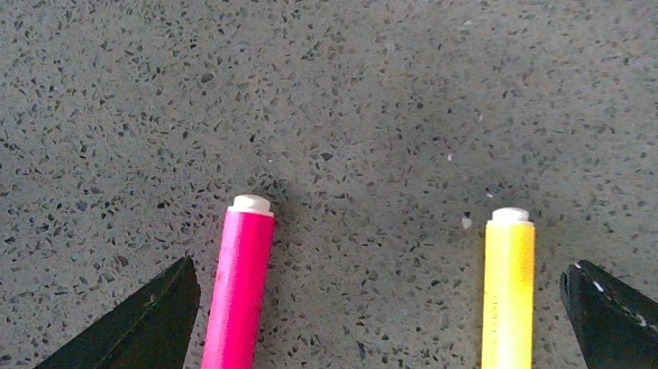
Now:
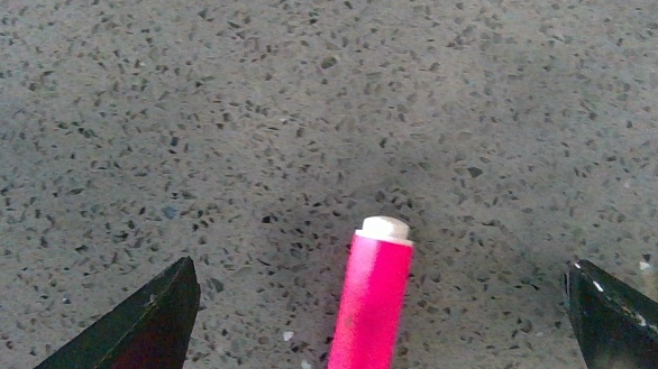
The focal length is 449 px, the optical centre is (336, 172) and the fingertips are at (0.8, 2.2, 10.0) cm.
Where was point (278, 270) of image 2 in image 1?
[171, 244]
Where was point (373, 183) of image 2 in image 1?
[245, 171]
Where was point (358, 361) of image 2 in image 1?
[231, 310]
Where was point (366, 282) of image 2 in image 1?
[235, 248]
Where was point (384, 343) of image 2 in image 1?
[252, 298]
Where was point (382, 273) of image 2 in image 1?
[248, 239]
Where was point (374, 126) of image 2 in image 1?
[244, 125]
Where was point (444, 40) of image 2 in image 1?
[298, 54]
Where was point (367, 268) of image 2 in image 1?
[236, 237]
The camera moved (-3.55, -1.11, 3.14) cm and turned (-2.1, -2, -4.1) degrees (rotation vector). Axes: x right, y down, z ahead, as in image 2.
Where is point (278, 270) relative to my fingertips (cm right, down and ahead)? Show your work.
Match in image 1: (171, 244)
Lens distortion: small
Corrected for the turn = (171, 244) rotated by (2.1, 2, 4.1) degrees = (185, 215)
Shift in x = 185 − 278 = -93 px
Pixels from centre = 185 − 336 = -151 px
Depth = (focal length × move right − pixels from centre × move ahead) ÷ shift = (449 × (-3.55) − (-151) × 3.14) ÷ (-93) = (-1593.95 − (-474.14)) ÷ (-93) = -1119.81 ÷ (-93) = 12.0 cm
Right of the camera = (x − centre x) × depth ÷ focal length = (278 − 336) × 12.0 ÷ 449 = -1.6 cm
Down from the camera = (y − centre y) × depth ÷ focal length = (270 − 172) × 12.0 ÷ 449 = 2.6 cm
Offset = (right, down, depth) − fingertips = (-1.6, 2.6, 12.0) − (0.8, 2.2, 10.0) = (-2.4, 0.4, 2.0) cm
If I closed now, would that point be between the fingertips? no
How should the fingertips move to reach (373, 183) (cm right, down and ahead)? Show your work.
Match in image 1: (245, 171)
Lens distortion: small
Corrected for the turn = (245, 171) rotated by (2.1, 2, 4.1) degrees = (262, 149)
Shift in x = 262 − 373 = -111 px
Pixels from centre = 262 − 336 = -74 px
Depth = (focal length × move right − pixels from centre × move ahead) ÷ shift = (449 × (-3.55) − (-74) × 3.14) ÷ (-111) = (-1593.95 − (-232.36)) ÷ (-111) = -1361.59 ÷ (-111) = 12.3 cm
Right of the camera = (x − centre x) × depth ÷ focal length = (373 − 336) × 12.3 ÷ 449 = 1.0 cm
Down from the camera = (y − centre y) × depth ÷ focal length = (183 − 172) × 12.3 ÷ 449 = 0.3 cm
Offset = (right, down, depth) − fingertips = (1.0, 0.3, 12.3) − (0.8, 2.2, 10.0) = (0.2, -1.9, 2.3) cm
If I closed now, would that point be between the fingertips? no
